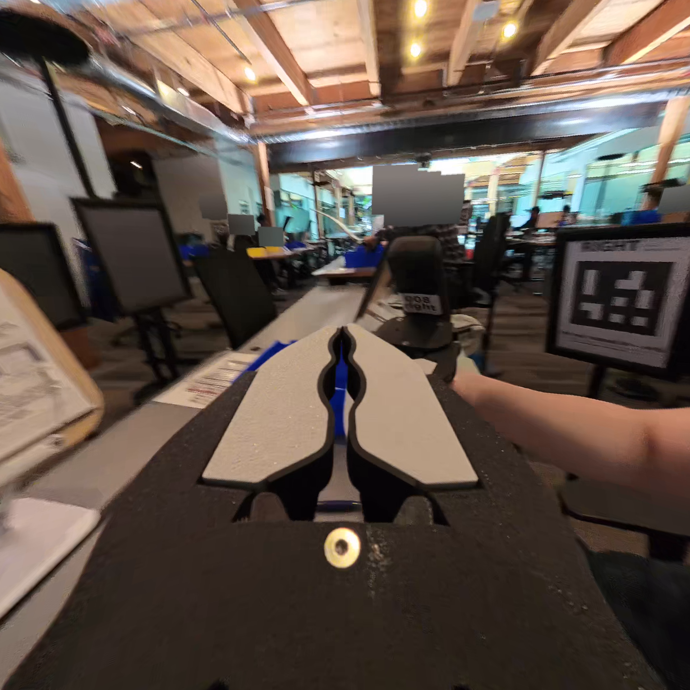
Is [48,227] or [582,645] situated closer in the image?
[582,645]

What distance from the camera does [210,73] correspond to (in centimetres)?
436.3

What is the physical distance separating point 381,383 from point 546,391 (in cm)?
220.9

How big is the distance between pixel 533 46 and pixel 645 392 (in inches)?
202.56

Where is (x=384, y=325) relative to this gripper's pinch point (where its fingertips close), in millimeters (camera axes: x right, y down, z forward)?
(41, -12, 151)

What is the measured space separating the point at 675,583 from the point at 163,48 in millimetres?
5688

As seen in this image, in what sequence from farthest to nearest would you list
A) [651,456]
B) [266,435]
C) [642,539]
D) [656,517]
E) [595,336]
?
[642,539] > [595,336] > [656,517] > [651,456] > [266,435]

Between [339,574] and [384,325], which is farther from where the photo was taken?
[384,325]

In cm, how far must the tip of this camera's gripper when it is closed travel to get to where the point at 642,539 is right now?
149.1

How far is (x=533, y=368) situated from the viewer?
2.14m

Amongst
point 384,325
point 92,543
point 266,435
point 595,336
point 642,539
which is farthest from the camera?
point 642,539

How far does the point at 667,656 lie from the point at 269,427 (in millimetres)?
561

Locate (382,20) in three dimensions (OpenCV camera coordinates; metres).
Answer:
(0.458, -3.921, 3.500)

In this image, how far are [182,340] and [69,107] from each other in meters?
4.04

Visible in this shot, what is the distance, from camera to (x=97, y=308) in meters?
2.76

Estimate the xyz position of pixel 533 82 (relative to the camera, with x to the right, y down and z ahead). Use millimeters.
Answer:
(2825, -3935, 4339)

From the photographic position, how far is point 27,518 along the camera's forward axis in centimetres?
38.7

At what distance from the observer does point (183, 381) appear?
743 millimetres

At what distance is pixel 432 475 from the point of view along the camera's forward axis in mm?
65

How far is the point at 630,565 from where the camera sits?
412 mm

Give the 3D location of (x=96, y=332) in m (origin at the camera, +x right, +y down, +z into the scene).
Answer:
(-3.091, -0.159, 3.600)

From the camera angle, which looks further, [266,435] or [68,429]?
[68,429]

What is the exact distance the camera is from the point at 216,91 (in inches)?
177.11

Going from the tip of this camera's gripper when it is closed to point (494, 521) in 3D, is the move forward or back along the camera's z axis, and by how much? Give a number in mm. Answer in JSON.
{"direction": "back", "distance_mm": 87}

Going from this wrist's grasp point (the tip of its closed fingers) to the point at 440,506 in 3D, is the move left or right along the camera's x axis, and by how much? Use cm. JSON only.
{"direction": "right", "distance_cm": 2.1}

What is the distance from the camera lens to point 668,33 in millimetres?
3453

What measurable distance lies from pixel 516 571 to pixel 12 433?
45.4cm
